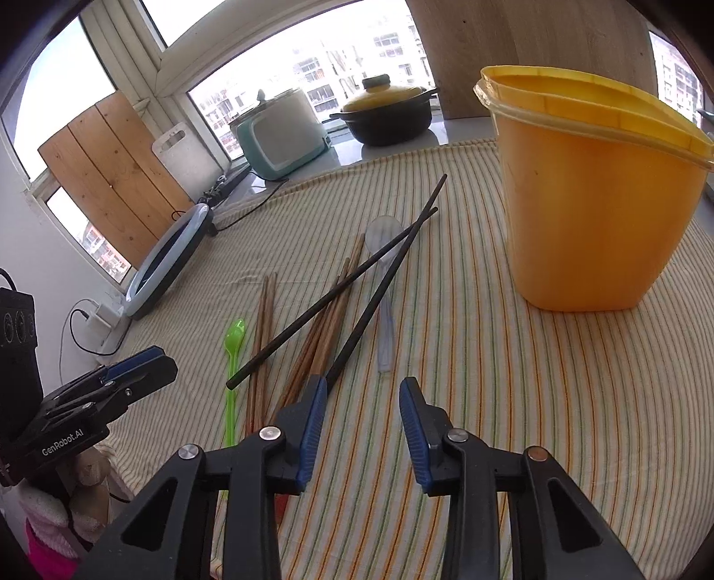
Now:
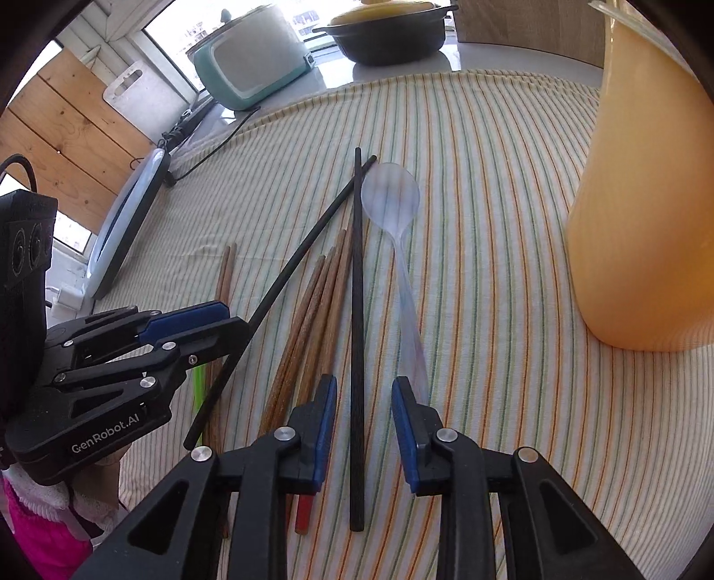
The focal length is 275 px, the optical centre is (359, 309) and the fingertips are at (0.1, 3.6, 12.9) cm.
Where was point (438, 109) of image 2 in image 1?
[421, 177]
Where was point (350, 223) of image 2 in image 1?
[356, 256]
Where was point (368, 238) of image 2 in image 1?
[368, 264]
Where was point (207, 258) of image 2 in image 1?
[248, 284]
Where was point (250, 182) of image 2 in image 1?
[283, 234]
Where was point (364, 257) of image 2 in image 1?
[365, 276]
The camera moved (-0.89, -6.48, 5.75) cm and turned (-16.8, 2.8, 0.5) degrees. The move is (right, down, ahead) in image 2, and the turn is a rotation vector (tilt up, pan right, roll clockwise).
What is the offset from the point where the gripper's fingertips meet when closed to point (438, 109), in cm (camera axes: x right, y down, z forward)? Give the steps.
Same point in image 1: (421, 177)
Lens distortion: too large to triangulate
Depth: about 18.5 cm
Right of the camera: about 6.9 cm
Down from the camera: about -17.5 cm
From the fingertips = (right, down, depth) - fingertips = (6.9, -17.5, 18.5) - (0.1, 3.6, 12.9) = (6.8, -21.1, 5.6) cm
If I closed now, would that point be between the fingertips? no
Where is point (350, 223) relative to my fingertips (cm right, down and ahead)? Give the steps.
Same point in image 1: (356, 256)
Lens distortion: small
With the camera's turn undone = (356, 256) rotated by (16.8, -2.8, -0.5) degrees = (340, 164)
Shift in y = 164 - 223 = -59 px
Pixels from centre = 164 - 309 = -145 px
Depth = (focal length * move down - pixels from centre * move ahead) / shift = (275 * (-6.48) - (-145) * 5.75) / (-59) = (-1782 - (-833.75)) / (-59) = -948.25 / (-59) = 16.1 cm
Right of the camera: about -0.6 cm
Down from the camera: about -5.2 cm
From the fingertips = (right, down, depth) - fingertips = (-0.6, -5.2, 16.1) - (0.1, 3.6, 12.9) = (-0.7, -8.8, 3.2) cm
If I closed now, would that point be between the fingertips? no
